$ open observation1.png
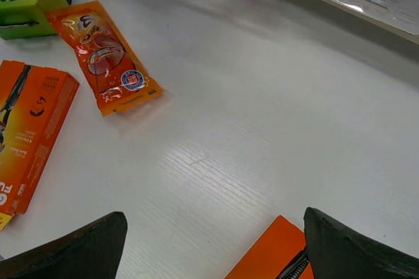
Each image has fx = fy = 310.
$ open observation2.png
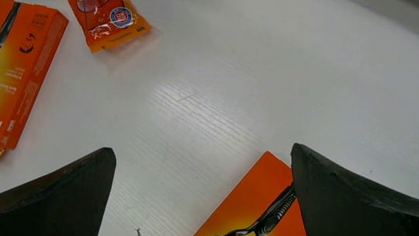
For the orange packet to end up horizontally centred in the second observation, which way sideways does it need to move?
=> right
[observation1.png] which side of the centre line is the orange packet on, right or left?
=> left
